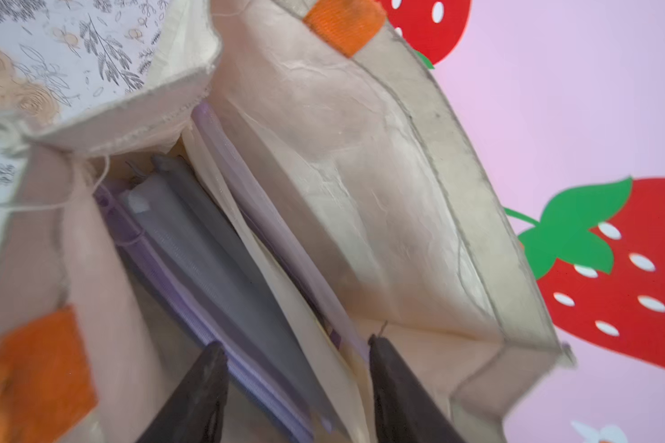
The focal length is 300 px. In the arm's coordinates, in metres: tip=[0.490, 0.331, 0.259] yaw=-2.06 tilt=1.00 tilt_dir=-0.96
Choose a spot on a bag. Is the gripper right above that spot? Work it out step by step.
Bag: at (279, 43)
Spot straight below the gripper: (187, 339)
Gap right in the image: about 0.008 m
Gap up in the image: about 0.155 m
Image right, in the arm's axes = (cos(yaw), sin(yaw)) = (cos(-2.06), sin(-2.06)) = (-0.470, -0.883)
Image up, in the arm's axes = (-sin(yaw), cos(yaw)) = (0.883, -0.470)
Move = gap right * image right + gap up * image up = 0.008 * (-0.470, -0.883) + 0.155 * (0.883, -0.470) = (0.133, -0.080) m
Target = tip + move = (0.490, 0.331) + (0.133, -0.080) = (0.623, 0.251) m
Distance to move = sqrt(0.133^2 + (-0.080)^2) = 0.155 m
Lined up (within 0.02 m)? 0.155 >= 0.02, so no
